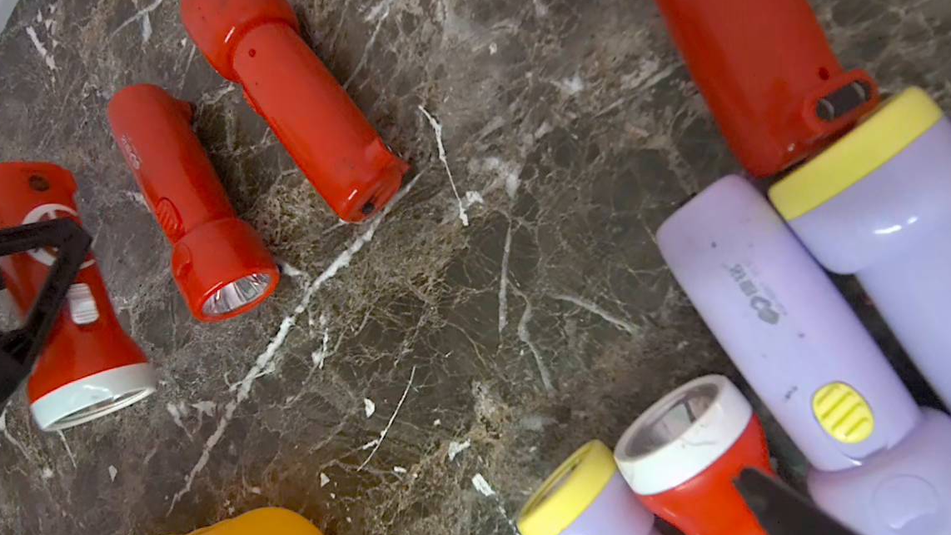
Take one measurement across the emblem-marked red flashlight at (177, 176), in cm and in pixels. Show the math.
Actual size: about 12.5 cm
Opposite edges: (132, 86), (245, 312)
Apparent size = sqrt((245 - 132)^2 + (312 - 86)^2) = 253 px
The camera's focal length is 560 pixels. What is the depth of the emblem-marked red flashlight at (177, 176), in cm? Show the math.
Distance from the camera = focal length * actual size / apparent size = 560 * 12.5 / 253 = 27.7 cm
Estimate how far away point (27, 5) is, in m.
0.353
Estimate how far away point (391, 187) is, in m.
0.249
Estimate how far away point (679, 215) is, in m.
0.176
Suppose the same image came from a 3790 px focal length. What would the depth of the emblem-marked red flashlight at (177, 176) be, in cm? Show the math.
Distance from the camera = focal length * actual size / apparent size = 3790 * 12.5 / 253 = 187.3 cm
